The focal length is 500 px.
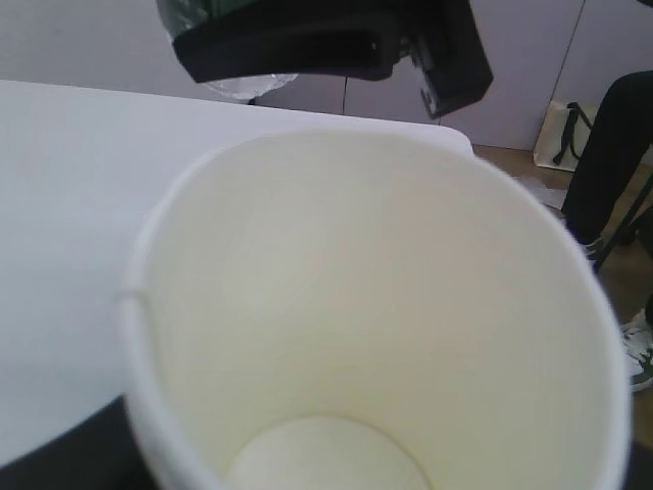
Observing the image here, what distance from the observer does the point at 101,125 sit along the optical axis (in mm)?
417

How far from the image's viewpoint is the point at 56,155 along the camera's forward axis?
372mm

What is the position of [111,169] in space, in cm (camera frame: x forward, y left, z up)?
(36.3, 15.5, 4.2)

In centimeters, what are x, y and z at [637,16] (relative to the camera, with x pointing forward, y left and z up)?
(172.1, -105.8, 72.0)

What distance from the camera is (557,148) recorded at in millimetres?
2021

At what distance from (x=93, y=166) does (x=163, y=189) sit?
0.06 m

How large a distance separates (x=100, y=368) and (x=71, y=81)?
0.66 m

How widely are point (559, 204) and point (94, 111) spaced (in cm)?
174.9

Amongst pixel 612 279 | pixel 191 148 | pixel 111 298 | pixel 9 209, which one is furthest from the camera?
pixel 612 279

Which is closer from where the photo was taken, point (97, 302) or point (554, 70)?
point (97, 302)

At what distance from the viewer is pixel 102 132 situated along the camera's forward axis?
1.335ft

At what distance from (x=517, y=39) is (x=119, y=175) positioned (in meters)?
1.75

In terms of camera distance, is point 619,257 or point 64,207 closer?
point 64,207

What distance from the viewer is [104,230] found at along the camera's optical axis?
0.31 metres

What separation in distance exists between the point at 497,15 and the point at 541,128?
0.49m

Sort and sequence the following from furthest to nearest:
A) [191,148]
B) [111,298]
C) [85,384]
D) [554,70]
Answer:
[554,70], [191,148], [111,298], [85,384]

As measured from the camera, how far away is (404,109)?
1933mm

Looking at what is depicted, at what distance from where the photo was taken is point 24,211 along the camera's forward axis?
315 millimetres

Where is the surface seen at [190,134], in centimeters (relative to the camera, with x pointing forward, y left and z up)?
(41.9, 11.3, 7.8)

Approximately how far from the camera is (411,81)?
1863 millimetres

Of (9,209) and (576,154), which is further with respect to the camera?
(576,154)

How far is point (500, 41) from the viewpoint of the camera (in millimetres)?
1782

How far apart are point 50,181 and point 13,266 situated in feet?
0.29
